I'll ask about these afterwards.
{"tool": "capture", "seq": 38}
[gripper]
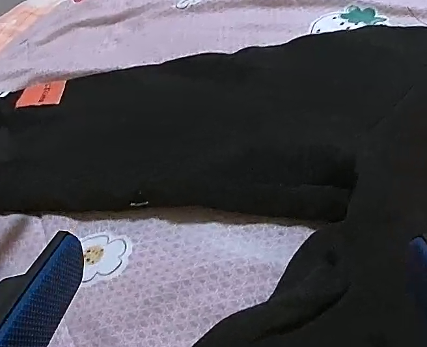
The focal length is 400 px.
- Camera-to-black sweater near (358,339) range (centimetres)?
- ~12.9 cm
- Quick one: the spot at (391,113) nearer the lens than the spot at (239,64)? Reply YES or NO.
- YES
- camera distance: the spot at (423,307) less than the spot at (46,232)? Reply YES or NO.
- YES
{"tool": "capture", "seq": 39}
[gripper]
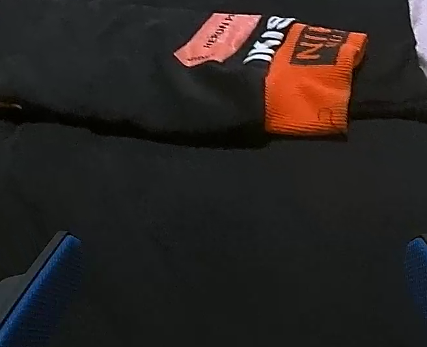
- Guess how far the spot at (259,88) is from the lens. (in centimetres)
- ~22.4 cm
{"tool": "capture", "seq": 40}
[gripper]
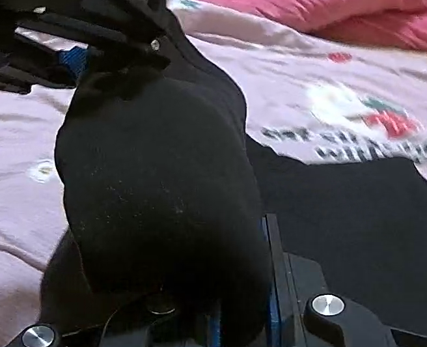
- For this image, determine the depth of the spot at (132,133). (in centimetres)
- ~10.1 cm
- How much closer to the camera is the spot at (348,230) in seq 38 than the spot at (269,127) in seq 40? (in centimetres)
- 26.1 cm
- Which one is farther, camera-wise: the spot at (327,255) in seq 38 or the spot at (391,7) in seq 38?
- the spot at (391,7) in seq 38
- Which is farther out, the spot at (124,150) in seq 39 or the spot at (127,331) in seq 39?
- the spot at (124,150) in seq 39
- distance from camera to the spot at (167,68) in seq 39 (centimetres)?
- ~25.1 cm
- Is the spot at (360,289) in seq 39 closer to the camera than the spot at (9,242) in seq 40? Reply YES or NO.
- YES
